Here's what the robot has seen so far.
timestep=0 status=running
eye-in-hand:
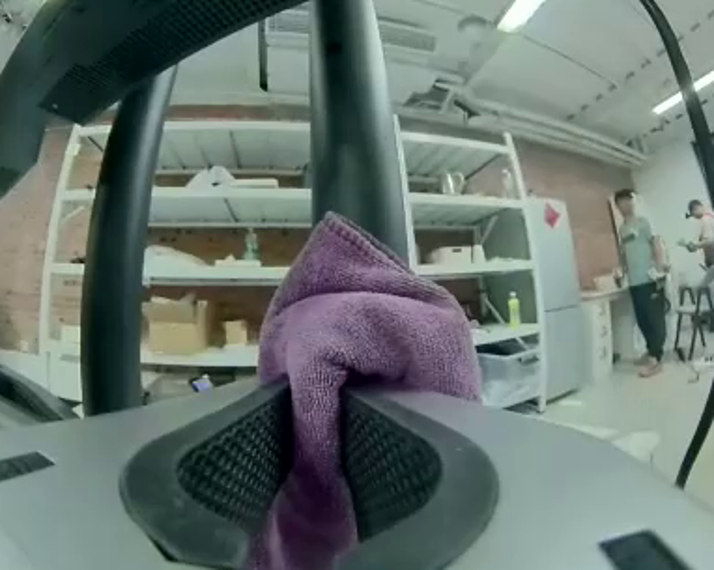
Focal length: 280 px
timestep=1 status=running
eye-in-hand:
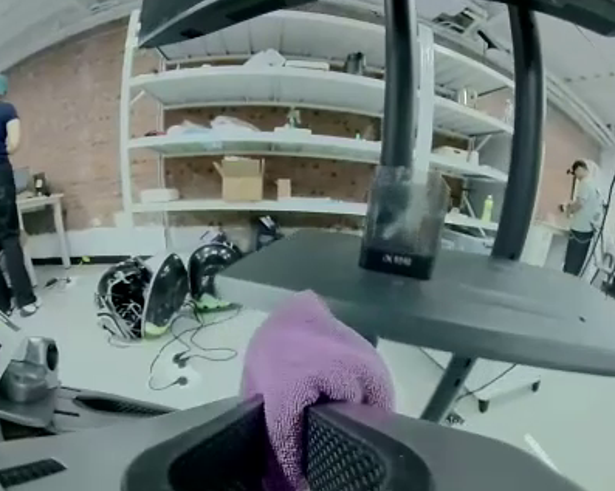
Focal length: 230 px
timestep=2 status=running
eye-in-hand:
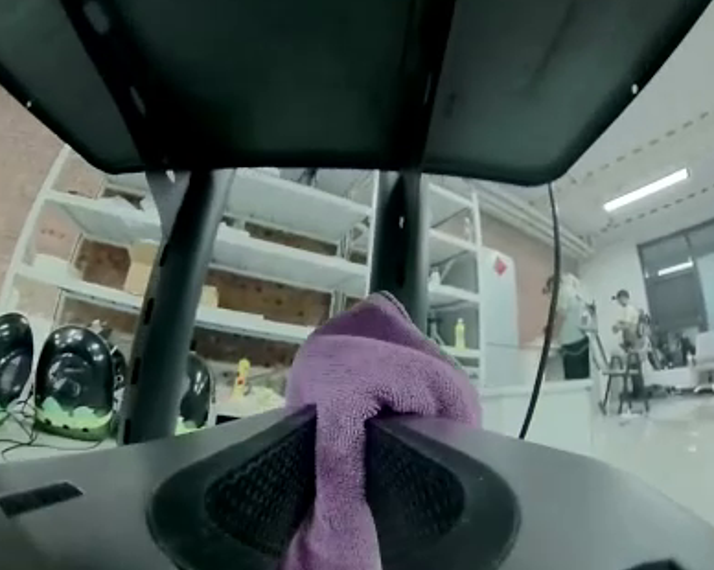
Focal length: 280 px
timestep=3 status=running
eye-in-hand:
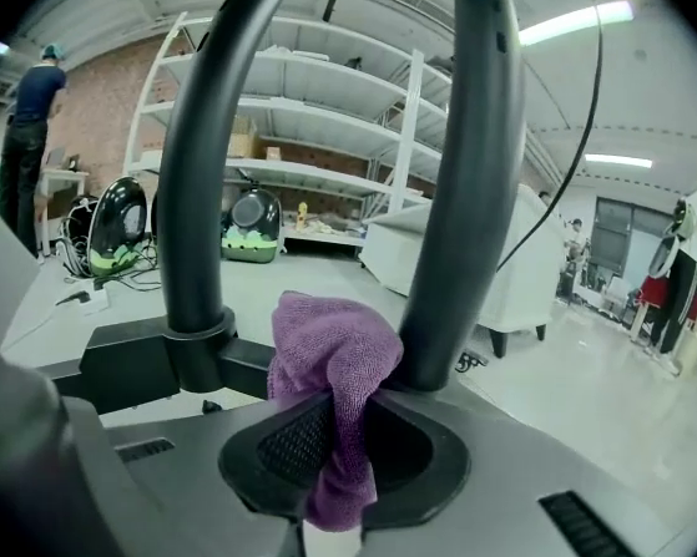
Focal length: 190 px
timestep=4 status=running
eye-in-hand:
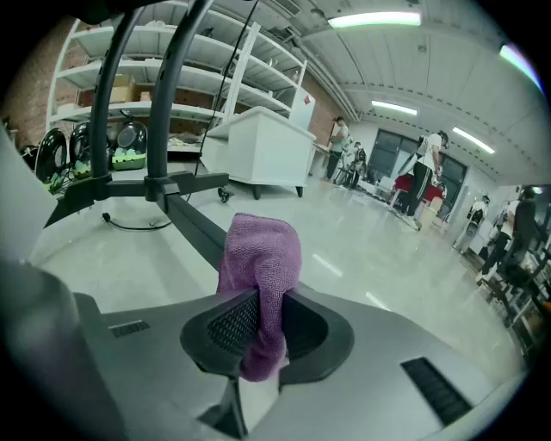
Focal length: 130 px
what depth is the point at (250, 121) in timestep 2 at 0.189 metres
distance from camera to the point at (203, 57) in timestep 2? 0.133 metres
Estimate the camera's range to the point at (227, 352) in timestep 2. 1.864 metres
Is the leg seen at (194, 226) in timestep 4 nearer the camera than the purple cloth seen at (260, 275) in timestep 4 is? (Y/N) N
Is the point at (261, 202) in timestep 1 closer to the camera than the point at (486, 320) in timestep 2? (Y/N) Y
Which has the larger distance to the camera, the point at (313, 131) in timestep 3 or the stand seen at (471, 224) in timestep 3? the point at (313, 131) in timestep 3
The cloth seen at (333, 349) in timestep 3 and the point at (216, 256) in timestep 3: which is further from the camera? the point at (216, 256) in timestep 3
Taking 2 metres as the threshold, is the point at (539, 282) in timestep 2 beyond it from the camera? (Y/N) Y
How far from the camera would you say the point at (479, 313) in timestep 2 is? 2.161 metres
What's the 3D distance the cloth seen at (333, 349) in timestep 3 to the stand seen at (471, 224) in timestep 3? 0.105 metres
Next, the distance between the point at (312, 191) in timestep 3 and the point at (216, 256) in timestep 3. 1.917 metres
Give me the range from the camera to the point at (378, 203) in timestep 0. 0.136 metres
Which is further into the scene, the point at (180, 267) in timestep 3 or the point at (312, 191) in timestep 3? the point at (312, 191) in timestep 3
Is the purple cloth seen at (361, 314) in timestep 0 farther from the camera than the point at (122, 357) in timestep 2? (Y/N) N
